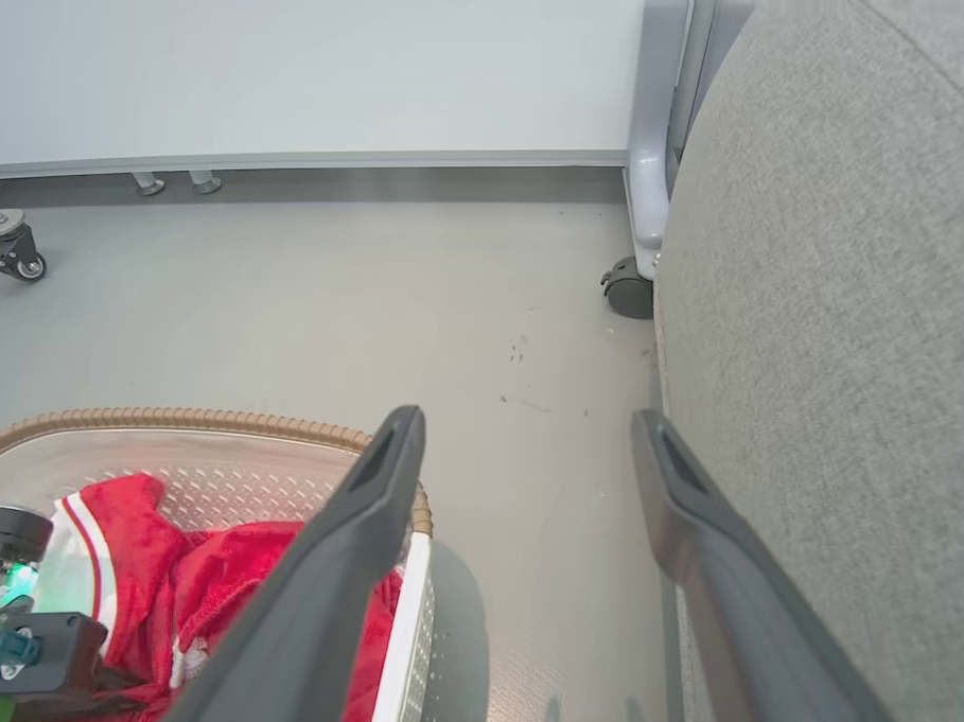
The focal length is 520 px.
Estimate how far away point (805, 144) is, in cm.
18.3
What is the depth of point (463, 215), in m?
0.66
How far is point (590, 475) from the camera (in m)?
0.43
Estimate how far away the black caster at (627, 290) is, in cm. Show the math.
True size ≈ 5.8 cm
Edges: (627, 258), (627, 316)
Size in pixels = 316 - 258 = 58 px
Distance from the camera = focal length × true size / size in pixels = 520 × 5.8 / 58 = 52.0 cm
